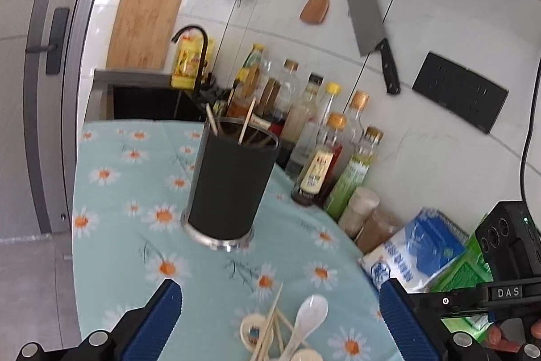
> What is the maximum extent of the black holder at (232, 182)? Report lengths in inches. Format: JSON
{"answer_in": 7.6}
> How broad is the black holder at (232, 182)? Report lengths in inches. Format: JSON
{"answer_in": 4.0}
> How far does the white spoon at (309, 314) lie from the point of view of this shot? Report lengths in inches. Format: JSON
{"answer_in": 13.1}
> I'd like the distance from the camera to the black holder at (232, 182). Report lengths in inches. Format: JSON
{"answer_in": 13.4}
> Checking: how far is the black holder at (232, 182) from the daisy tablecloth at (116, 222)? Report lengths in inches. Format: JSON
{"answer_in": 7.5}
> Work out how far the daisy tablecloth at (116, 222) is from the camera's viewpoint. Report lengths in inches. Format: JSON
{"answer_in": 13.9}
